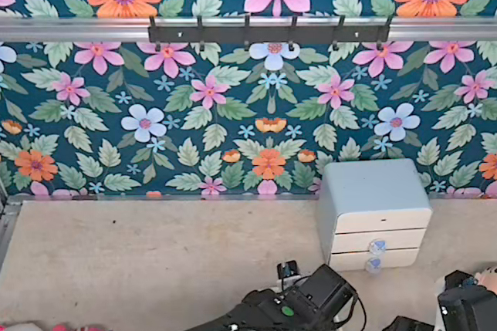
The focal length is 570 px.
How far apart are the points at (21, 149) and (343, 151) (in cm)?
66.7
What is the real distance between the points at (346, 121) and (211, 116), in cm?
26.6
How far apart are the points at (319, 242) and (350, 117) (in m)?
0.256
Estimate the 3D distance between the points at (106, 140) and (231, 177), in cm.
27.4
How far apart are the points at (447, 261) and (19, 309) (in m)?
0.838
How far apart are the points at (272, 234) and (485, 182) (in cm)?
49.5
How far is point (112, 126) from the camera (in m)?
1.123
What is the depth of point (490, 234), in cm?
116.5
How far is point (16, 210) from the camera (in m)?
1.221
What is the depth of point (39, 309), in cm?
105.1
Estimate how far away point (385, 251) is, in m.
1.050
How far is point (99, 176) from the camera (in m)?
1.224
